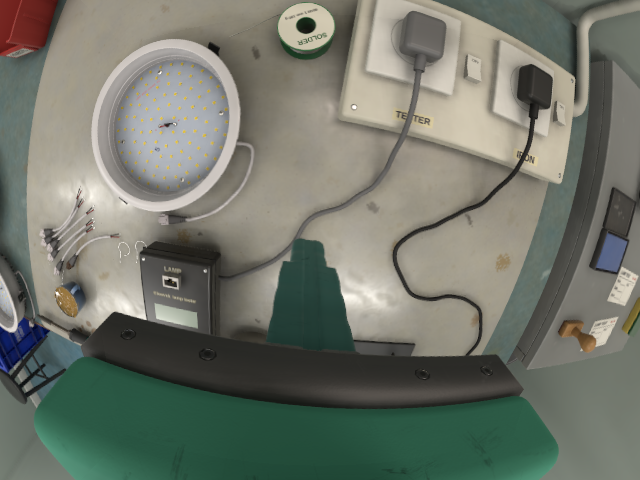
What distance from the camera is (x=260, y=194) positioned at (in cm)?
29.3

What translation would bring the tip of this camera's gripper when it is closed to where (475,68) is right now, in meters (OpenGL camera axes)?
(0.158, 0.175, -0.005)

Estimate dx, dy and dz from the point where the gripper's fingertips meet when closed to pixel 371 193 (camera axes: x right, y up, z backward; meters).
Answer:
(0.064, 0.060, -0.089)

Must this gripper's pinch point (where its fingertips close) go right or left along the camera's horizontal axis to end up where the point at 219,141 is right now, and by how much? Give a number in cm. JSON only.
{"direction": "left", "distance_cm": 8.8}

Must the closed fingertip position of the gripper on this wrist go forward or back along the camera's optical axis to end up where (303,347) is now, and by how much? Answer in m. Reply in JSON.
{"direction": "back", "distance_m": 0.115}

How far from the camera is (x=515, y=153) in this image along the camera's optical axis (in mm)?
244

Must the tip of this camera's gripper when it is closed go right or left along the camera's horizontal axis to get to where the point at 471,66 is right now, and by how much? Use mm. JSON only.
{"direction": "right", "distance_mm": 154}

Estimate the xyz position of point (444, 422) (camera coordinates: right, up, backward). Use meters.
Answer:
(0.029, -0.043, -0.054)

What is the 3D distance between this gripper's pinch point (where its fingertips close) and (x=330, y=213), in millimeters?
105

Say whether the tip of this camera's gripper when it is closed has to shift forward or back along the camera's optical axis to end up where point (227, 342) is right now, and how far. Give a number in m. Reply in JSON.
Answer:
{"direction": "back", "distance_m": 0.136}

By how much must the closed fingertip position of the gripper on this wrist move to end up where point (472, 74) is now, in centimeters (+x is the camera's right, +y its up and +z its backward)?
(15.3, 16.6, -0.4)

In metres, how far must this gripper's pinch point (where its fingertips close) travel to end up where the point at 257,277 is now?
0.135

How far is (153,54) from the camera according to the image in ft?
0.671

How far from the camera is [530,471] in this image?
38 millimetres

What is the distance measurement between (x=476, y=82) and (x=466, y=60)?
0.024m

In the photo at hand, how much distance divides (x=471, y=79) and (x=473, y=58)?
0.077ft

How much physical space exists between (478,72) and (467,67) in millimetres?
13

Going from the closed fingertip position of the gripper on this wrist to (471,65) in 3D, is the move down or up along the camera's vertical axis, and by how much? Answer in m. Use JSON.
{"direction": "up", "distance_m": 0.177}

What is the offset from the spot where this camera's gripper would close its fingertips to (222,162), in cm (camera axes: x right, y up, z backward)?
(-7.6, 7.9, -3.0)

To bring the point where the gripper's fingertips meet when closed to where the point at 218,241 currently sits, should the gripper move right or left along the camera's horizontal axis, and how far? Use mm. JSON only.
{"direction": "left", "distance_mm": 104}
